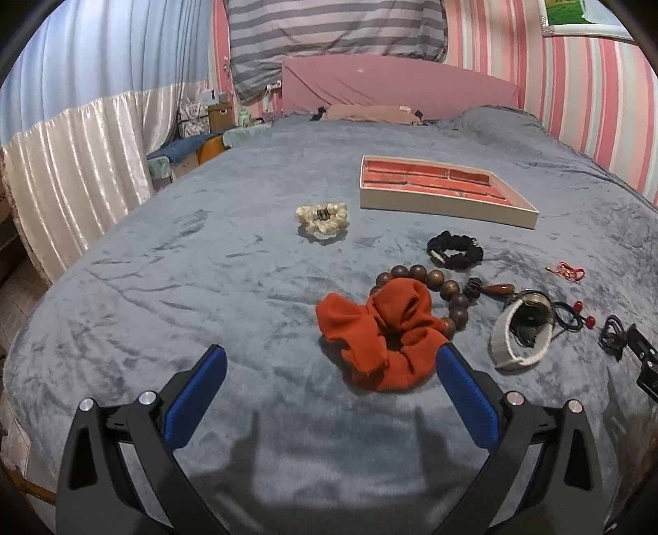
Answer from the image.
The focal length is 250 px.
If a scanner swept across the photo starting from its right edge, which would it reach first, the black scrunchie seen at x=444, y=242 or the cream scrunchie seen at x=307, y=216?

the black scrunchie

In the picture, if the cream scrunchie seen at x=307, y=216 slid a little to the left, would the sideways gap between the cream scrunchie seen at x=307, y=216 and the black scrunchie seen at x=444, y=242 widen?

yes

